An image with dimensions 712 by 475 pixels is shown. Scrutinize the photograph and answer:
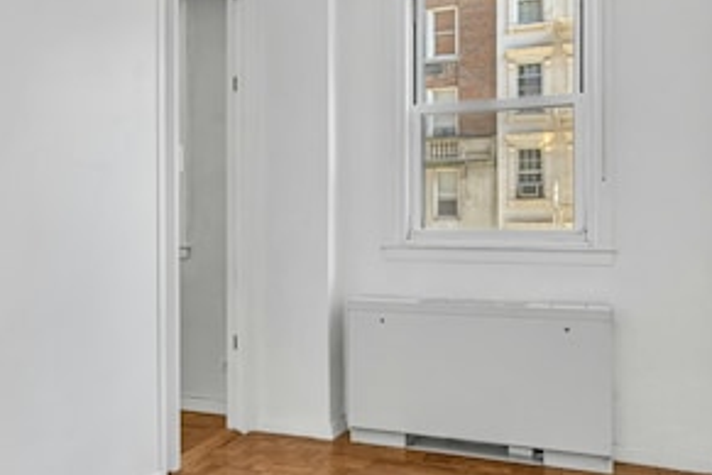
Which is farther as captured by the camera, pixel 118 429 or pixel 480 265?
pixel 480 265

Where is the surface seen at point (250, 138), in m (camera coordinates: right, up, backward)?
(-0.55, 0.51, -3.84)

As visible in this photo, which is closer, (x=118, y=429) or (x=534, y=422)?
(x=118, y=429)

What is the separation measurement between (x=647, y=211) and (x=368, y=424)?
1626 mm

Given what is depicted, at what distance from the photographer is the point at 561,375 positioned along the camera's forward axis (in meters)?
3.47

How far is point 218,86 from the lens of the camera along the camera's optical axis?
4307 mm

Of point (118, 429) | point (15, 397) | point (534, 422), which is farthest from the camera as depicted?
point (534, 422)

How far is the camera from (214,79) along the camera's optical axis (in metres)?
4.31

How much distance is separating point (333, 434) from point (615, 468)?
50.8 inches

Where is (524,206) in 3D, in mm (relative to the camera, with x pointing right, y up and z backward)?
(810, 152, -3824)

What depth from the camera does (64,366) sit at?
245 centimetres

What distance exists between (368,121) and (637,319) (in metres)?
1.60

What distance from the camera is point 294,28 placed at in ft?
12.6

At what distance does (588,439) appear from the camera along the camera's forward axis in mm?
3444

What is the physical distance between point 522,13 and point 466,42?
0.30 meters

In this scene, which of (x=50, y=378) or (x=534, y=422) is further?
(x=534, y=422)

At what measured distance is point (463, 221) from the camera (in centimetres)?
393

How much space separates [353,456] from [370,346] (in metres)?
0.52

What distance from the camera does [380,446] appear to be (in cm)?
374

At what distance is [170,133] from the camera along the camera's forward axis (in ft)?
10.2

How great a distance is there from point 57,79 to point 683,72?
2664 millimetres

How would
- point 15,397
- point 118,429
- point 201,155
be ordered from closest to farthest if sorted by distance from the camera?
point 15,397
point 118,429
point 201,155

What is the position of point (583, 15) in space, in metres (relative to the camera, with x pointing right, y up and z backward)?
(1.06, 1.05, -3.70)
